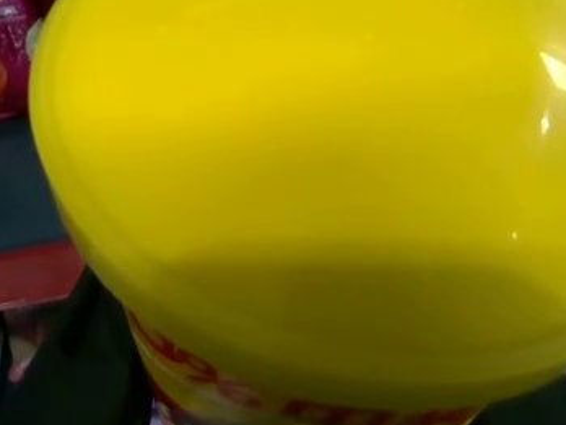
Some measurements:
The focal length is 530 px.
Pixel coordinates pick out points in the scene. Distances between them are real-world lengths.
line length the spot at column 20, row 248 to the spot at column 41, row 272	2.2 cm
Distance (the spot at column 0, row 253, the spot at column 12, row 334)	48.9 cm
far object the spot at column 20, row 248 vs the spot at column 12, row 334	the spot at column 12, row 334
